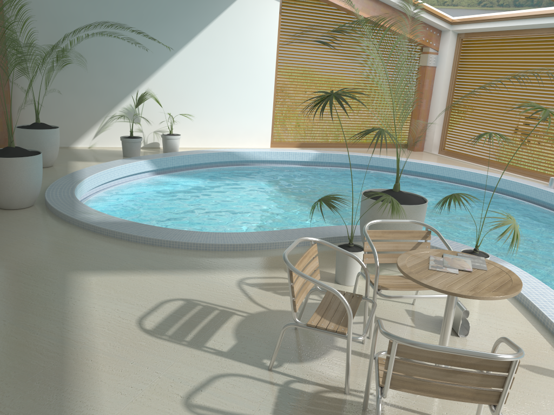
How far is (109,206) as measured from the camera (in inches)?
272

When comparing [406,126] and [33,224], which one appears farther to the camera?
[406,126]

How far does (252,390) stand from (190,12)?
896 centimetres

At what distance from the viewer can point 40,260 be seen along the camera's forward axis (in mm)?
4303

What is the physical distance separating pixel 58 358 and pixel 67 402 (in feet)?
1.45

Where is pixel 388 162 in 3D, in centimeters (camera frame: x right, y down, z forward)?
(252, -101, 1087)

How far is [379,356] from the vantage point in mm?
2567

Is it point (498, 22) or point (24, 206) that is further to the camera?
point (498, 22)

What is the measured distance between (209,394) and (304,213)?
4759 millimetres

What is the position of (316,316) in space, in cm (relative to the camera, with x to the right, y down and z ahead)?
(24, 67, 291)

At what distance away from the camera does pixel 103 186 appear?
7.85m

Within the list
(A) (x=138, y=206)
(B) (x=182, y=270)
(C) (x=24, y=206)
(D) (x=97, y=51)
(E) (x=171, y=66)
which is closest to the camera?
(B) (x=182, y=270)

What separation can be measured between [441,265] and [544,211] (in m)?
6.70

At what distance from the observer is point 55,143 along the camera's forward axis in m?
7.84

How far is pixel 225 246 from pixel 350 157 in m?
6.75

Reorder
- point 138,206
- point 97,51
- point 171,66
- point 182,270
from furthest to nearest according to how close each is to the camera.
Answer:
point 171,66, point 97,51, point 138,206, point 182,270

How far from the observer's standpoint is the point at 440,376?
6.93 feet

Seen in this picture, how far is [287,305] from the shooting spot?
380 centimetres

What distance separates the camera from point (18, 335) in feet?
10.3

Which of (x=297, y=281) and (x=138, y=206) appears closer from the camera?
(x=297, y=281)

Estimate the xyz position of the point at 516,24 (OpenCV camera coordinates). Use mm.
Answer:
(5010, -3824, 10018)

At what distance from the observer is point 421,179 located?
10.5 m

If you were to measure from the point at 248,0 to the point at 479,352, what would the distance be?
989 cm
